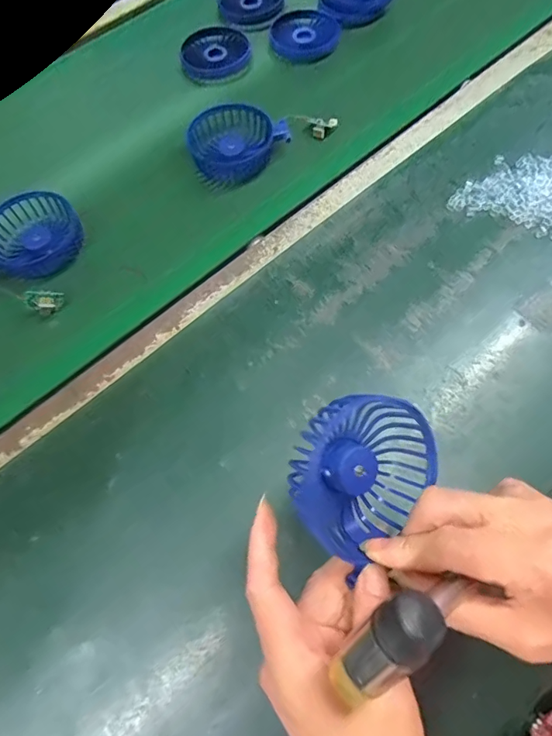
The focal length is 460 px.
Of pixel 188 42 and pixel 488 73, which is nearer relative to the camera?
pixel 488 73

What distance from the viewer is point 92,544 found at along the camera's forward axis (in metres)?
0.337

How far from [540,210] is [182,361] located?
0.359m

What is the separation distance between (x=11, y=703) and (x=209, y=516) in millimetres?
169

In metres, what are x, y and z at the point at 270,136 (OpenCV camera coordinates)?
(-0.006, -0.238, 0.476)

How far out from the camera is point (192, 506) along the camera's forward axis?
0.345 m

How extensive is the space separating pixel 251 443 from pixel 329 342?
0.109 metres

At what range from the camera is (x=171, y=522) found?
0.341 m

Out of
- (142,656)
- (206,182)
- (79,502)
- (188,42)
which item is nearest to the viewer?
(142,656)

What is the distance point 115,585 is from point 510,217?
0.461m

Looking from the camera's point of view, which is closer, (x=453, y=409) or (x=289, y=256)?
(x=453, y=409)

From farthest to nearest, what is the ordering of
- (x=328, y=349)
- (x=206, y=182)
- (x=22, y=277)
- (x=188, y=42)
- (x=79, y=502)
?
(x=188, y=42) → (x=206, y=182) → (x=22, y=277) → (x=328, y=349) → (x=79, y=502)

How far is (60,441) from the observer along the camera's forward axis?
373 millimetres

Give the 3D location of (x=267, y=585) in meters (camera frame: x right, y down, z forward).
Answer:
(-0.005, 0.110, 0.234)

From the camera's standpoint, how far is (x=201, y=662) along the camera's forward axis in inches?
12.15

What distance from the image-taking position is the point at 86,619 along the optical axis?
321 millimetres

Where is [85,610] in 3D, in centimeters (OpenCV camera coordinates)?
(-13.3, 16.9, 32.3)

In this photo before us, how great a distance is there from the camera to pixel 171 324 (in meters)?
0.412

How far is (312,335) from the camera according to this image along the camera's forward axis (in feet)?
1.310

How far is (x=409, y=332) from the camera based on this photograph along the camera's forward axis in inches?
15.66

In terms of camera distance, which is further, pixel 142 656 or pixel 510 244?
pixel 510 244

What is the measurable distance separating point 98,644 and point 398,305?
346 mm

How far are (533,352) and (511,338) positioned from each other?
0.021 m
